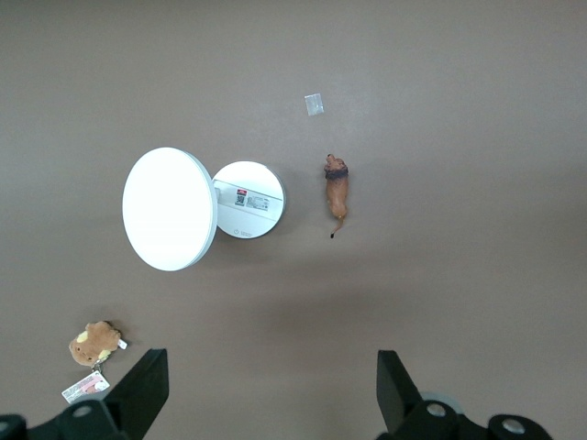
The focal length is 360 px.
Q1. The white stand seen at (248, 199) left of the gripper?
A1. Yes

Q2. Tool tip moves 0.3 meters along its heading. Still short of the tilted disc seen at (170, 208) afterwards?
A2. No

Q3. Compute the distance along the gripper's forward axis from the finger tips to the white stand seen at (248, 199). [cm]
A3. ~38.7 centimeters

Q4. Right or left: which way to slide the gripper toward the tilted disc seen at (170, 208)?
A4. Left

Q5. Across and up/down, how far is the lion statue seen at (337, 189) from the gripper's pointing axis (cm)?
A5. 6.9 centimeters to the right, 8.1 centimeters up

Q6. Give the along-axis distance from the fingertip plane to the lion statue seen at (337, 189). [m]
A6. ~0.351 meters

